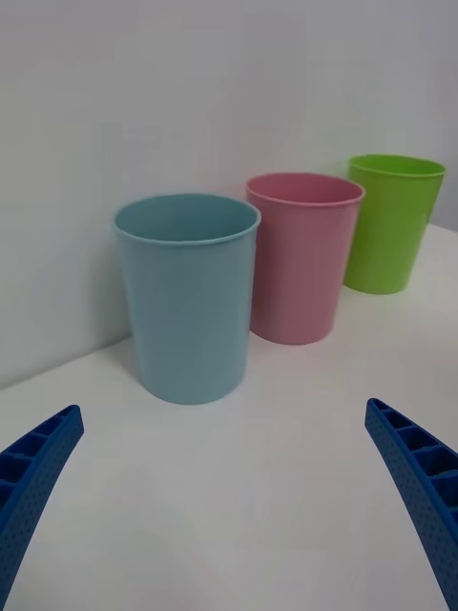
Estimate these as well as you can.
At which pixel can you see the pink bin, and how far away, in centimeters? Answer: (298,263), 50 cm
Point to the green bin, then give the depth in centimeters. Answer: (389,224), 64 cm
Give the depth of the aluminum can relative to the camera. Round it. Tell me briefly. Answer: I'd need a view that shows the aluminum can, and this one doesn't.
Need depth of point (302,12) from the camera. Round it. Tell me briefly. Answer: Measured from the camera, point (302,12) is 52 cm away.
